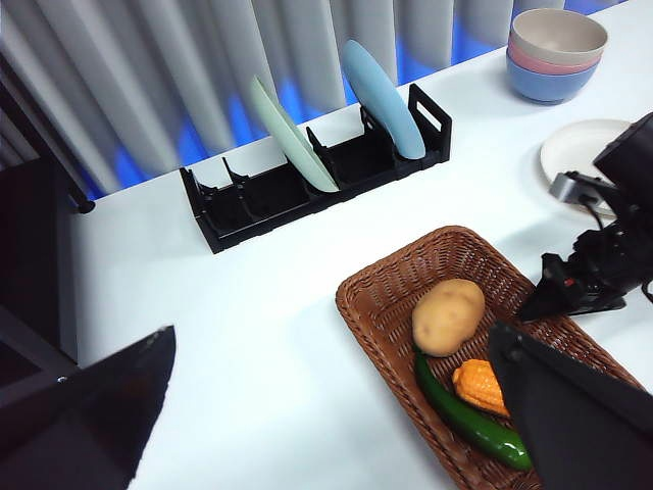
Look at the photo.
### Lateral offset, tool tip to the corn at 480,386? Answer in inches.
right by 5.7 inches

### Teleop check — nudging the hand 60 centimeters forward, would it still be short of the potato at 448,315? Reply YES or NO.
NO

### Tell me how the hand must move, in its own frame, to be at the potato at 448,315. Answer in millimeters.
right by 127 millimeters, then down by 181 millimeters, then forward by 340 millimeters

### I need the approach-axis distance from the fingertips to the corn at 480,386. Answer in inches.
10.6 inches

